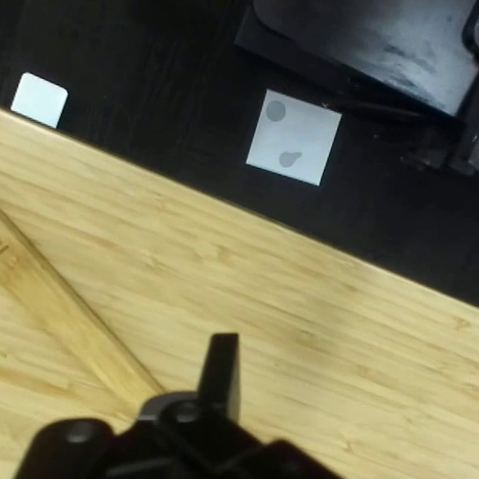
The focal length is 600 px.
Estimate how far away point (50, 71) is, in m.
1.122
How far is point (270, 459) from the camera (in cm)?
9.4
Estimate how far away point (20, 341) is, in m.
0.324
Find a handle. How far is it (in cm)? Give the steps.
Location: (53, 301)
Opposite edges: (27, 313), (64, 278)
Size in pixels = sqrt((64 - 27)**2 + (313 - 278)**2) = 51 px
True size ~ 2.6 cm
Depth = focal length * true size / size in pixels = 600 * 2.6 / 51 = 30.6 cm
